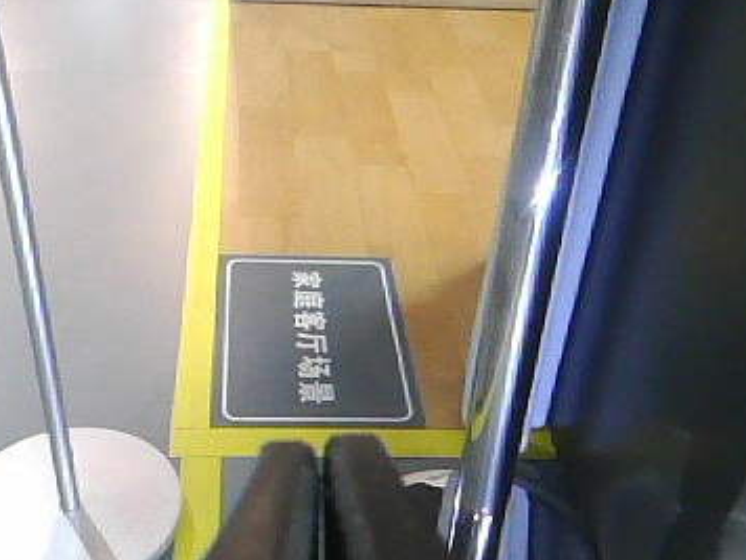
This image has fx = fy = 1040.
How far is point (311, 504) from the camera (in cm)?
9.9
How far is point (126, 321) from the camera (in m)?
1.672
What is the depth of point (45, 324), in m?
1.100
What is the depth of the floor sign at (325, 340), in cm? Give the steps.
Actual span: about 29.6 cm
Edge pixels: (218, 340), (405, 340)
Span in pixels = 405 - 218 = 187 px
Distance from the camera = focal length * actual span / span in pixels = 1040 * 29.6 / 187 = 164.6 cm
